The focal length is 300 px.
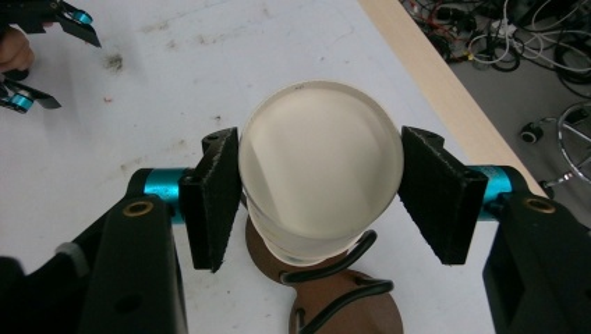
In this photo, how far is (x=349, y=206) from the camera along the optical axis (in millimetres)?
96

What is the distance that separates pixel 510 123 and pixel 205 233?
4.267 ft

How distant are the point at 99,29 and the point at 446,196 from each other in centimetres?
47.8

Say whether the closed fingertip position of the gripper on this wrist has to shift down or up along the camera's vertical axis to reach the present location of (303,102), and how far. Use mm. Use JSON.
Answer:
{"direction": "up", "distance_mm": 28}

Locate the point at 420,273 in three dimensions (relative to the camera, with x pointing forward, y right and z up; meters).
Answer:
(0.311, 0.129, -0.110)

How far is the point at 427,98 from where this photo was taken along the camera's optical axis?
39.5cm

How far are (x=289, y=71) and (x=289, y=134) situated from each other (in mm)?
307

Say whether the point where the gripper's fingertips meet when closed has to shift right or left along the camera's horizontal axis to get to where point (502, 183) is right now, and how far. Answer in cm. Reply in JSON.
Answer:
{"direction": "right", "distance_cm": 4.6}

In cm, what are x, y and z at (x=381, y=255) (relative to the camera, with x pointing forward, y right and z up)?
(31.5, 9.0, -9.3)

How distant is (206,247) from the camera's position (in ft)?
0.263

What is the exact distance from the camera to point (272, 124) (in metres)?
0.102

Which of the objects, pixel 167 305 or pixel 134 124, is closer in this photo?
pixel 167 305

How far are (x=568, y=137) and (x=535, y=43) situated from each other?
423 mm

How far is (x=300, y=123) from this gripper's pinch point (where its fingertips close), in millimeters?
25

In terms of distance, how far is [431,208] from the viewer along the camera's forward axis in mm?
89

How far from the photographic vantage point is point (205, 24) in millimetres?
409

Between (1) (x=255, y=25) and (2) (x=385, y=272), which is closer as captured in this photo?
(2) (x=385, y=272)

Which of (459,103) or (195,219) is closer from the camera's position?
(195,219)

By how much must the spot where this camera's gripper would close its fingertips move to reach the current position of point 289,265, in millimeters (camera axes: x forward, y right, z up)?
(183, -15, -90)

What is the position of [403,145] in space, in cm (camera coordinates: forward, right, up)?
(10.3, 3.7, 0.7)

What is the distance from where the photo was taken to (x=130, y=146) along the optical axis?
1.136 feet

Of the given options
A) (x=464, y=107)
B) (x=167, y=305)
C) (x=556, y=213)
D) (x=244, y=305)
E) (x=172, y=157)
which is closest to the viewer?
(x=167, y=305)

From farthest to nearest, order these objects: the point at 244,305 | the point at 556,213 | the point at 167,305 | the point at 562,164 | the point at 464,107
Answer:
1. the point at 562,164
2. the point at 464,107
3. the point at 244,305
4. the point at 556,213
5. the point at 167,305

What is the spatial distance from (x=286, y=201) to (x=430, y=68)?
40.4 cm

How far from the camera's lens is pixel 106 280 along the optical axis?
51 millimetres

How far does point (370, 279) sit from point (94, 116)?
1.185 feet

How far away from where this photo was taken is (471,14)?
122.9 cm
